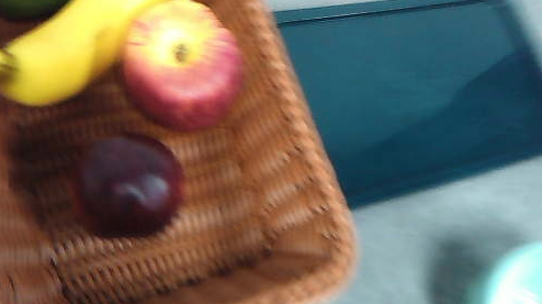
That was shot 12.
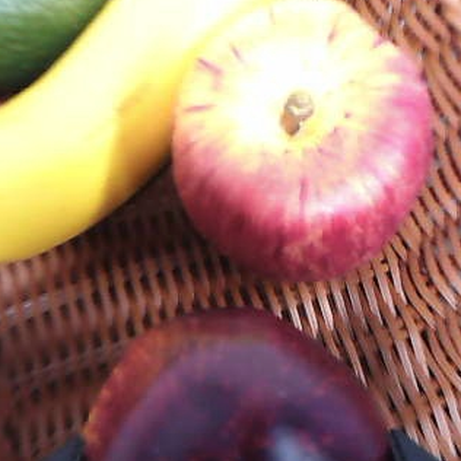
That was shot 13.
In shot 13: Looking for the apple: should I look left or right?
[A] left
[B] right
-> B
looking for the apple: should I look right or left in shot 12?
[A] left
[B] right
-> A
